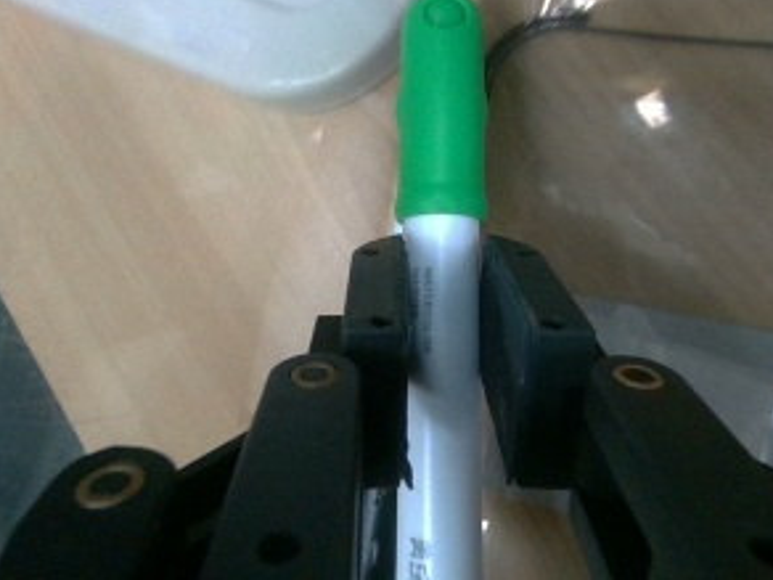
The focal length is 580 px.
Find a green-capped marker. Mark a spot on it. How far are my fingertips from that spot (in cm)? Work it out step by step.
Where the fingertips would meet: pixel (431, 295), depth ~ 11.2 cm
Green-capped marker: pixel (443, 101), depth ~ 9.9 cm
Ahead = object depth - fingertip depth = 9.9 - 11.2 = -1.3 cm
Right of the fingertips ~ 0.1 cm
Down from the fingertips ~ -3.4 cm
Distance = sqrt(ahead**2 + right**2 + down**2) = sqrt((-1.3)**2 + 0.1**2 + (-3.4)**2) = 3.6 cm
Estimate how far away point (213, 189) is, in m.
0.166
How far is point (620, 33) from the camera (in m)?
0.130
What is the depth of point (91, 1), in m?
0.169
